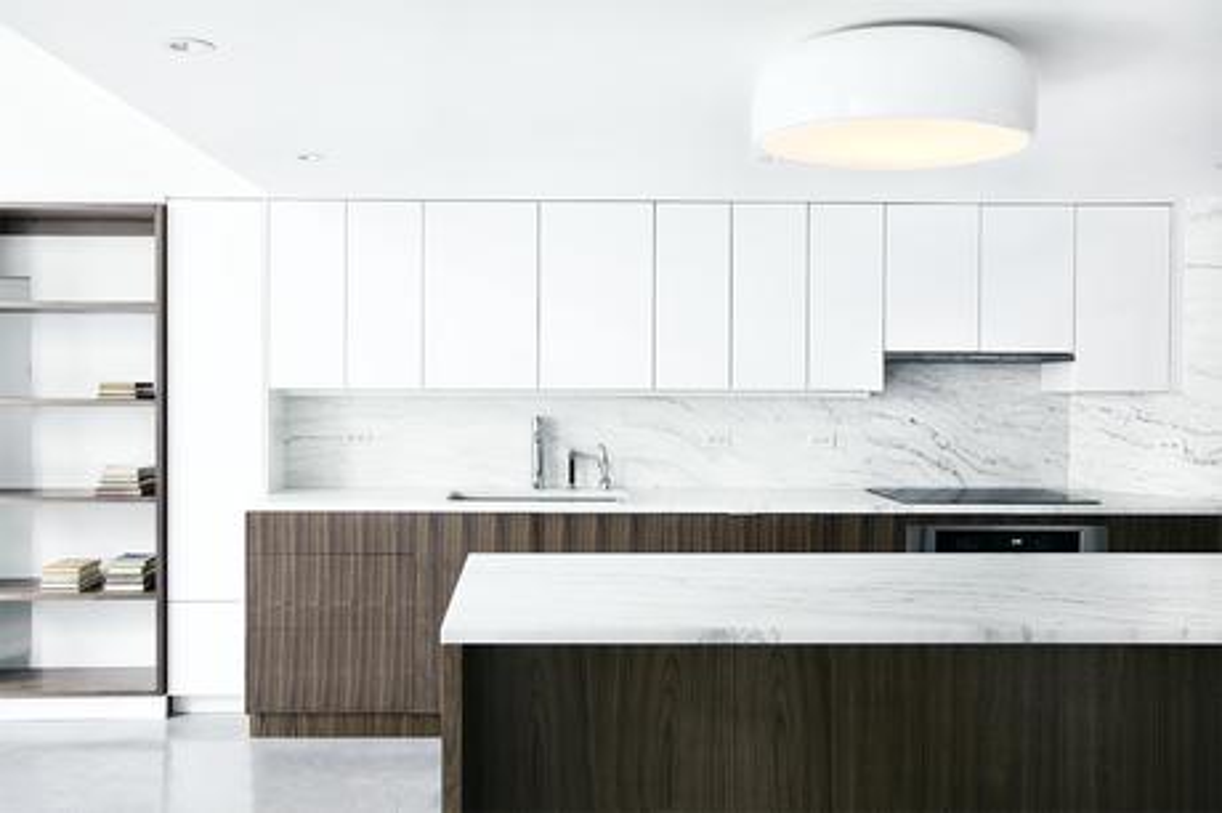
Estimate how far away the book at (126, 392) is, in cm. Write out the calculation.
Edge pixels: (96, 391), (157, 391)
Real span: about 25.8 cm
Apparent span = 157 - 96 = 61 px
Focal length: about 1030 px
Distance = focal length * real span / apparent span = 1030 * 25.8 / 61 = 435.6 cm
